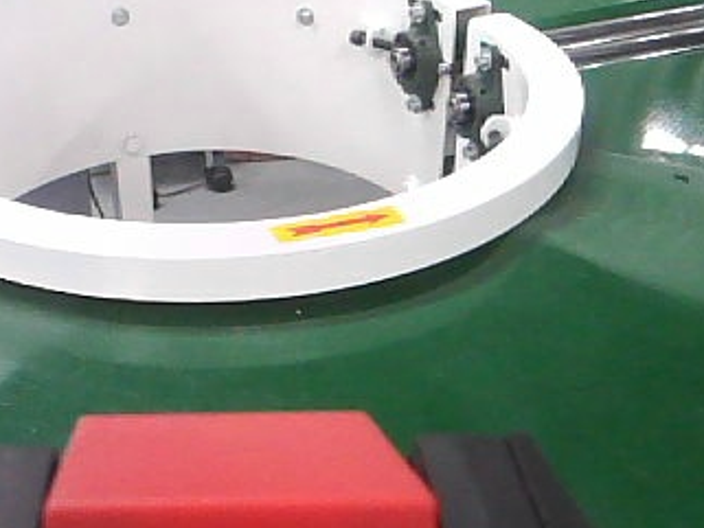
**How far from the camera would you say point x=290, y=360 is?
[A] 36.2 cm
[B] 60.4 cm**
[B]

**Let me know the depth of point x=444, y=222.
[A] 124.8 cm
[B] 66.8 cm
[C] 233.3 cm
[D] 35.7 cm**
[B]

**Guess how far point x=411, y=167 is from the lens.
[A] 13.5 cm
[B] 54.6 cm
[C] 110.1 cm
[D] 27.1 cm**
[C]

**Looking from the camera, how much further away is point x=654, y=18 than point x=599, y=121?
[A] 19.8 cm
[B] 31.6 cm**
[A]

